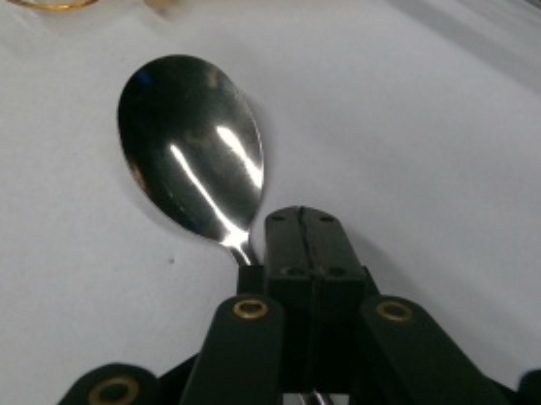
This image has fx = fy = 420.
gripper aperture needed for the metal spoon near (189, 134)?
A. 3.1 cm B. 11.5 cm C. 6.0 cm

A

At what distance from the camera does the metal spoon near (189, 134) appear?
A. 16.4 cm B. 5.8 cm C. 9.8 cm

C

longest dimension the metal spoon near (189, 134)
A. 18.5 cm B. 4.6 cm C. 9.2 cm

B

